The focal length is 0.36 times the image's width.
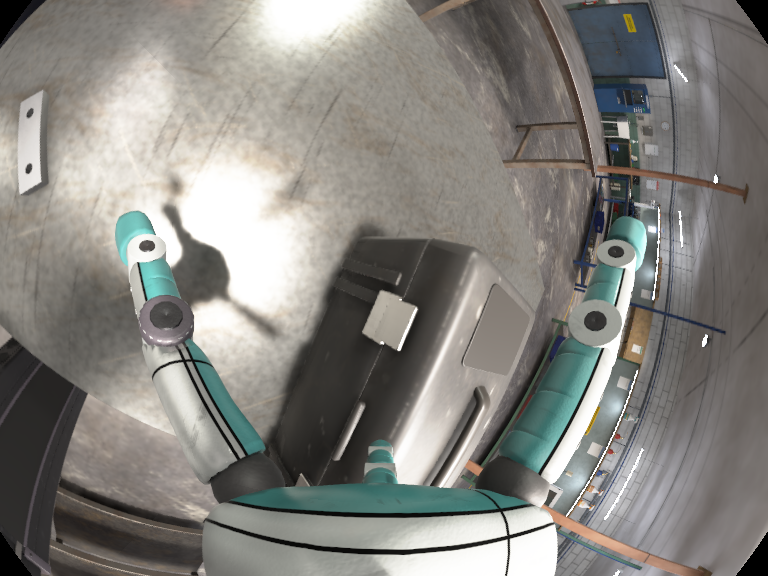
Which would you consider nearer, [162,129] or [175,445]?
[162,129]

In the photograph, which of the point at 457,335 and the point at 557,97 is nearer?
the point at 457,335

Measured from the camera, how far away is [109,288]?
172mm

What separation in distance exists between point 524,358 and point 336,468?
11.542ft

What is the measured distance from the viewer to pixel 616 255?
0.060 metres

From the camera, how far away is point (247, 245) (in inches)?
10.25

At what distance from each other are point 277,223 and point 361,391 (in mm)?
193

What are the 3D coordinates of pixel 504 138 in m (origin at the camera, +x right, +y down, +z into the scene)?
(0.976, -1.211, 1.843)

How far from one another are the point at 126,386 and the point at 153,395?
0.035 metres

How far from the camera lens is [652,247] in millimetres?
3513

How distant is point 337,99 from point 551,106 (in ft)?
12.035

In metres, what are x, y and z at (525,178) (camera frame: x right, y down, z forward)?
(1.315, -1.017, 2.173)

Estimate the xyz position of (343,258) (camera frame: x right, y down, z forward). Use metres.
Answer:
(-0.050, -0.037, 0.337)

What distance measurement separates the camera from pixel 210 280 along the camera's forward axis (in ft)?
0.796

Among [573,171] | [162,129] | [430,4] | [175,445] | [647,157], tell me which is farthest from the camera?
[647,157]

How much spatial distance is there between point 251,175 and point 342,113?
5.38 inches

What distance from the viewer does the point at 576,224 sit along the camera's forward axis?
12.068ft

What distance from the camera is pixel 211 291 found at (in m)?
0.245

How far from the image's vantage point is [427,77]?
0.348 meters

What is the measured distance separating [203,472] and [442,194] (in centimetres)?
44.9

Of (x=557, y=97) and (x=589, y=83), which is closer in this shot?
(x=589, y=83)

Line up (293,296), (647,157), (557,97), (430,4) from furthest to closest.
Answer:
1. (647,157)
2. (557,97)
3. (430,4)
4. (293,296)

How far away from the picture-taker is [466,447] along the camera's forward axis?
0.246 m
